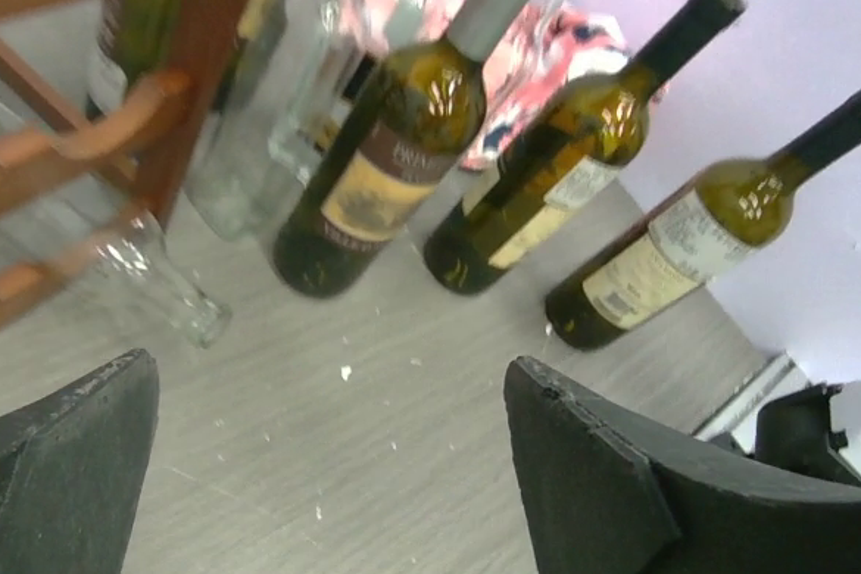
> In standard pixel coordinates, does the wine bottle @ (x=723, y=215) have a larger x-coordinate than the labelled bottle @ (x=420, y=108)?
yes
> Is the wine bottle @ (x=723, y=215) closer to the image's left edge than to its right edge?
no
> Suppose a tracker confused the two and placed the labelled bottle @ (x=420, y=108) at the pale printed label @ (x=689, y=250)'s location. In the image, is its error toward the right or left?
right
